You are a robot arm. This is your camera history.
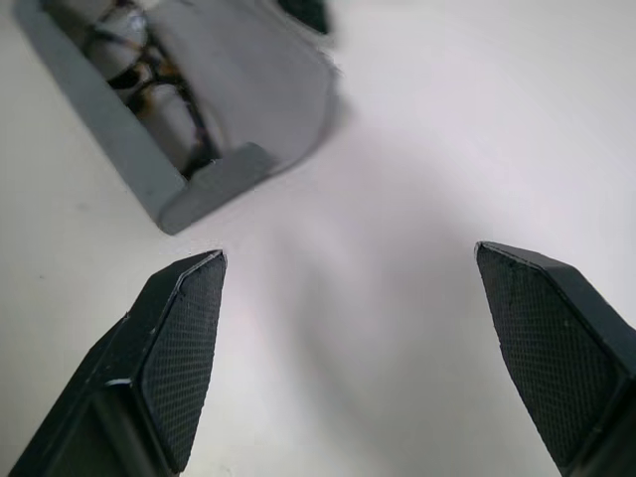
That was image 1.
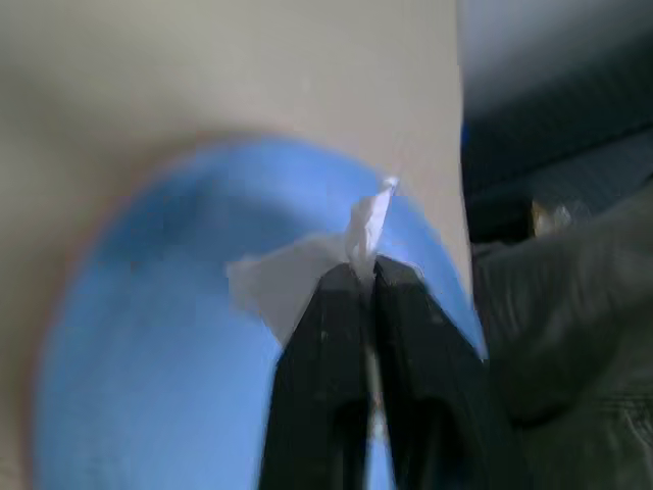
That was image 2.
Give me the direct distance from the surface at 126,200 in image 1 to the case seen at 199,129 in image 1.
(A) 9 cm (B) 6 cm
(B) 6 cm
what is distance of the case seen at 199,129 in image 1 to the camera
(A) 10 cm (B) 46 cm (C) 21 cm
(C) 21 cm
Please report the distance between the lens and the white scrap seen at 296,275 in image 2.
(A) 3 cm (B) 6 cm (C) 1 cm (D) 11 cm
(D) 11 cm
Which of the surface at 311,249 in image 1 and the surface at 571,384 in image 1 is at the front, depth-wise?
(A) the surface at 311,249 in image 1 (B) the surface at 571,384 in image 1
(B) the surface at 571,384 in image 1
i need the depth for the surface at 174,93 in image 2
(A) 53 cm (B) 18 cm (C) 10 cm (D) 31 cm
(B) 18 cm
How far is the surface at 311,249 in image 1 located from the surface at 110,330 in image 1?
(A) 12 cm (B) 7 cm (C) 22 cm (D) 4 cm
(A) 12 cm
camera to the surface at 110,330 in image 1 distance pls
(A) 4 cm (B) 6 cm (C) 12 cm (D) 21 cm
(B) 6 cm
